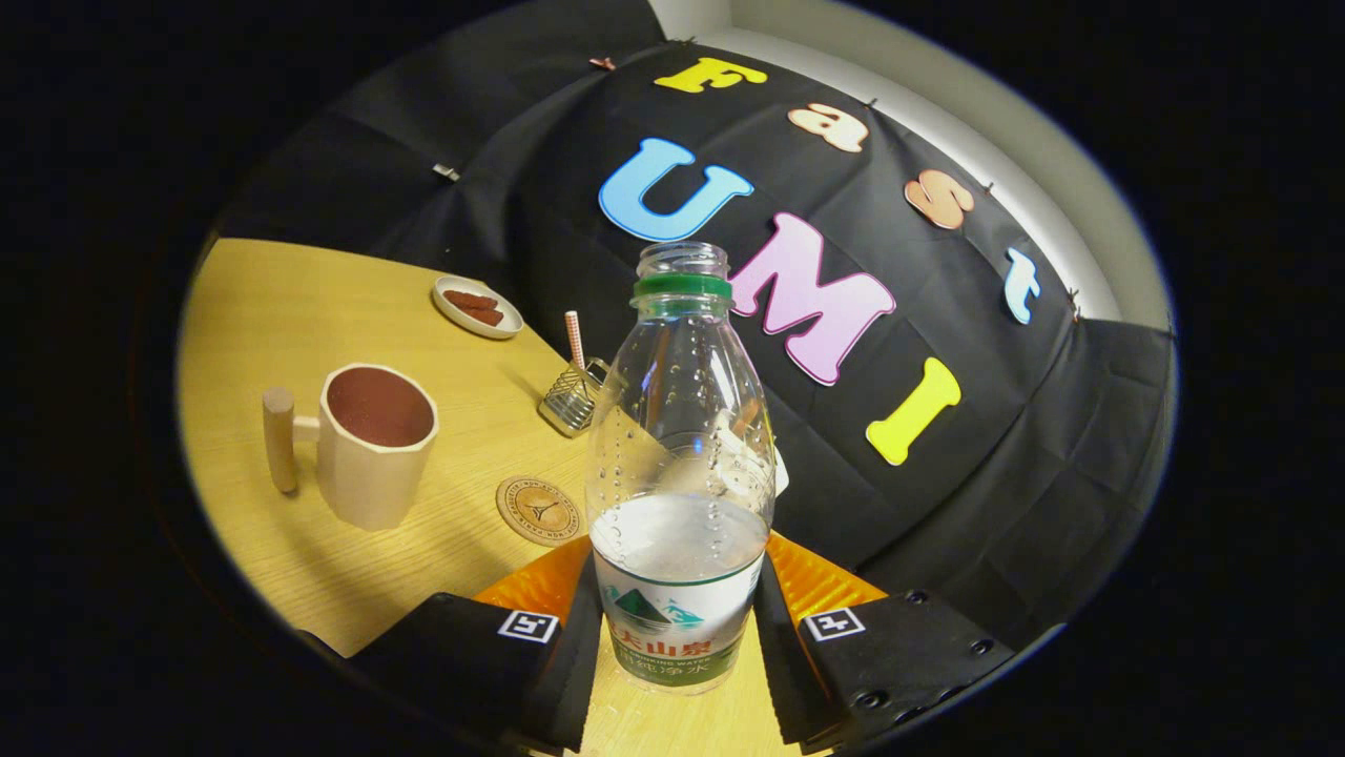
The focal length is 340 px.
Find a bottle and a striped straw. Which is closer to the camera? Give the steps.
Bottle: pixel (679, 487), depth: about 9.1 cm
Striped straw: pixel (572, 316), depth: about 47.6 cm
Comparison: 9.1 < 47.6
Closer: bottle
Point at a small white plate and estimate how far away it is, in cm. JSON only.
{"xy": [450, 282], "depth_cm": 63.1}
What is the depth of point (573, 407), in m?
0.483
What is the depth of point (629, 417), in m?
0.096
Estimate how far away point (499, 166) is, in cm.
68.7
